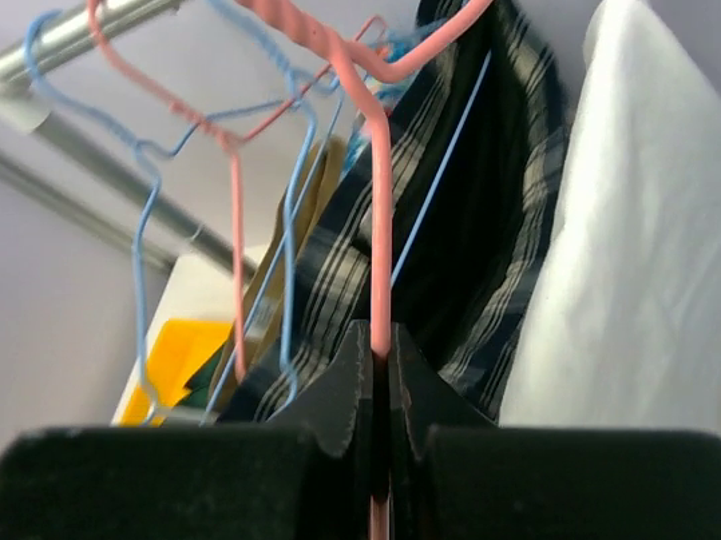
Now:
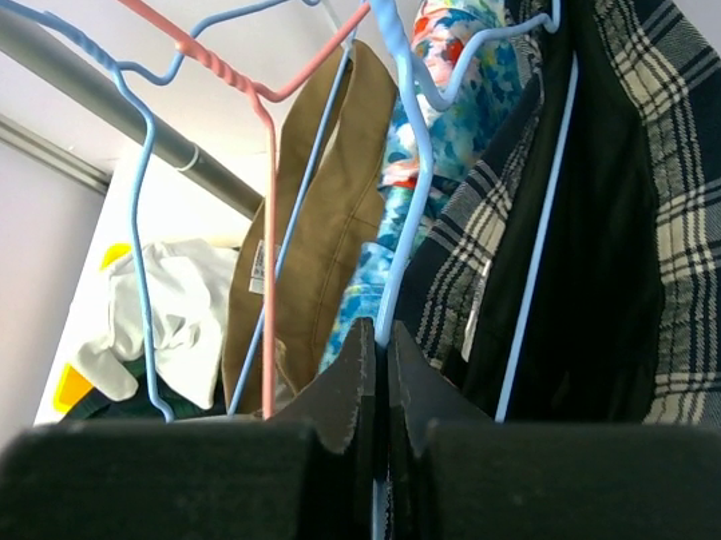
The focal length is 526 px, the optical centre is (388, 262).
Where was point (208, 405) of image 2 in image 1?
hidden
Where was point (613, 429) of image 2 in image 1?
on the gripper
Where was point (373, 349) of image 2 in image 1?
on the gripper
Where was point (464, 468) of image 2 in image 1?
on the gripper
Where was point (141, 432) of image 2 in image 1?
on the gripper
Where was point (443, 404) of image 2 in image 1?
on the gripper
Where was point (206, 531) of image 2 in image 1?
on the gripper
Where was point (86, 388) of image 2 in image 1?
hidden
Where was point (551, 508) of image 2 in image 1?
on the gripper
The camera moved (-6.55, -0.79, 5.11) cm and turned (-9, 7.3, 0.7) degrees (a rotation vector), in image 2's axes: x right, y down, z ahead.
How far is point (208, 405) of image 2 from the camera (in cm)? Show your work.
In image 1: hidden, so can't triangulate
Estimated depth: about 57.9 cm
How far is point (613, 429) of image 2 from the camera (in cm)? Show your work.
In image 1: it moves with the camera, so can't triangulate
Estimated depth: about 3.4 cm
